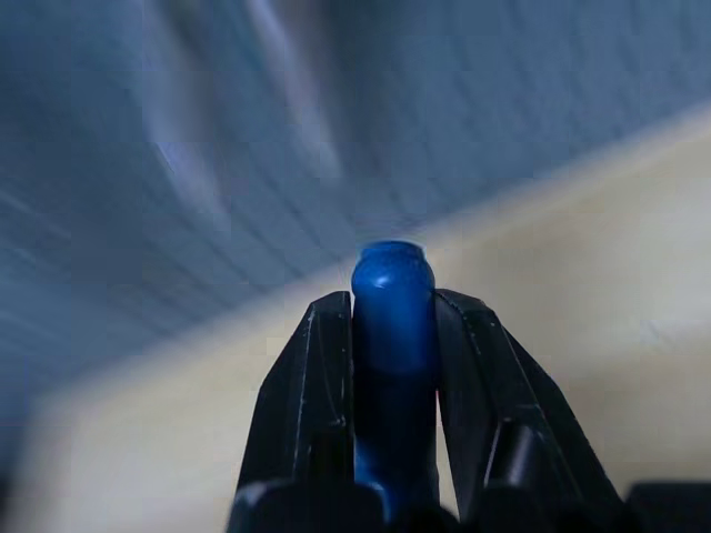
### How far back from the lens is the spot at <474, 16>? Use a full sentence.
The distance between the camera and the spot at <474, 16> comes out to 16.5 centimetres.

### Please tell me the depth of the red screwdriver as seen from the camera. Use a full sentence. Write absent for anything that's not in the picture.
absent

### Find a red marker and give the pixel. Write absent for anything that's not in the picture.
absent

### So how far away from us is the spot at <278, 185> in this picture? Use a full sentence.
In camera coordinates, the spot at <278, 185> has a depth of 21.4 centimetres.

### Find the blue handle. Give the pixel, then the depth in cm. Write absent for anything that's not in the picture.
<391, 334>, 9.0 centimetres

